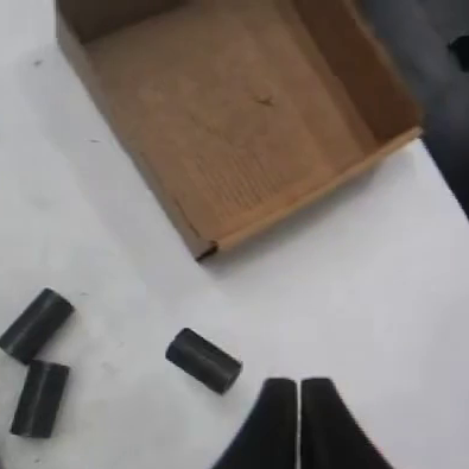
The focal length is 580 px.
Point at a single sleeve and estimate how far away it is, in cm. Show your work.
Position in the image: (203, 360)
Endpoints: (173, 340), (234, 381)
Apparent span = sqrt((234 - 173)^2 + (381 - 340)^2) = 73 px
Real span: about 3.9 cm
Depth = focal length * real span / apparent span = 580 * 3.9 / 73 = 31.0 cm
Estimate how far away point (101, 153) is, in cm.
32.1
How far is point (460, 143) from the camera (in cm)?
41.3
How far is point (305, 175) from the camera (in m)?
0.361
